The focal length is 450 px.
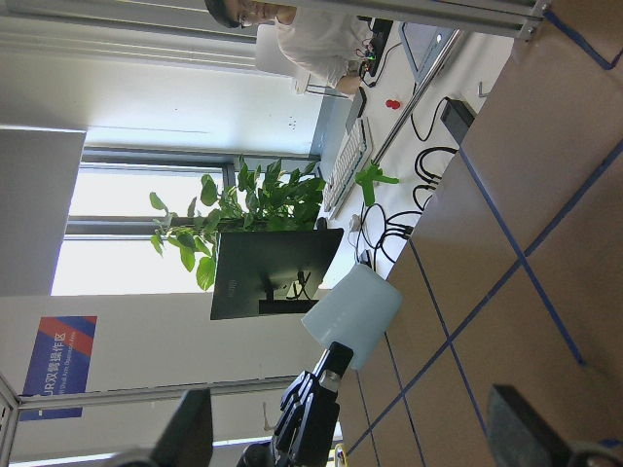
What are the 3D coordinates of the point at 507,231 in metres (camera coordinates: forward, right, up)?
(0.663, 0.284, 0.004)

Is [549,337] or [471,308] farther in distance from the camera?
[471,308]

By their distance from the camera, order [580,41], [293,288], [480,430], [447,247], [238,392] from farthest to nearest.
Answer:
1. [238,392]
2. [293,288]
3. [447,247]
4. [480,430]
5. [580,41]

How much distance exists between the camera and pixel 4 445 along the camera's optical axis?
1231 millimetres

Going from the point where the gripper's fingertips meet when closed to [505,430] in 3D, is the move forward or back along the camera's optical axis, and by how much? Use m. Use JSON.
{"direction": "back", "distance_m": 0.029}

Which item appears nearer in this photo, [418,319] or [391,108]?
[418,319]

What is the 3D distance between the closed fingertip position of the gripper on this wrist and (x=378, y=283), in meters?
0.30

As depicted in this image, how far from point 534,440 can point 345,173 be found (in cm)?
138.8

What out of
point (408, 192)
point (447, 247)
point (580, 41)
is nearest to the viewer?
point (580, 41)

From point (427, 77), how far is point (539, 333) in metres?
0.55

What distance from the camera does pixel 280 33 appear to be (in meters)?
1.62

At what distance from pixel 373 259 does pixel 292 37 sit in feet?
2.85

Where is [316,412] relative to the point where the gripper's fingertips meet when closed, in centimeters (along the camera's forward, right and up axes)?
(23.9, -0.9, -10.0)

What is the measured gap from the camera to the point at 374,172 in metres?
1.13

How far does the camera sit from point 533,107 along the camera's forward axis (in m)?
0.61

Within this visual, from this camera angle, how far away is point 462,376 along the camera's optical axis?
0.77 m

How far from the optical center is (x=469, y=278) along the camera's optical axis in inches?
29.60

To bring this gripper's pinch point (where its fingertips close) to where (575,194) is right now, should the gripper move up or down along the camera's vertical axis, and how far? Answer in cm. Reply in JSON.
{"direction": "up", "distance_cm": 10.5}

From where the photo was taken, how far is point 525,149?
62.7 cm

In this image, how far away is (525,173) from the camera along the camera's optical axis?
62.7 centimetres

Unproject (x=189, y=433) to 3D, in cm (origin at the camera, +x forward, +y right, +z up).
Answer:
(12.0, -3.3, -5.3)

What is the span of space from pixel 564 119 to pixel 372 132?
31.45 inches

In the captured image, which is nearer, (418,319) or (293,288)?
(418,319)

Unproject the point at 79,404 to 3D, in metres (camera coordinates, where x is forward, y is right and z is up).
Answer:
(1.384, -0.718, -0.524)

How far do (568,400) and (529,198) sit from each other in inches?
10.31

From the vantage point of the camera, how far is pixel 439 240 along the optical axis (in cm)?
83.9

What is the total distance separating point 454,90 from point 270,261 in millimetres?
612
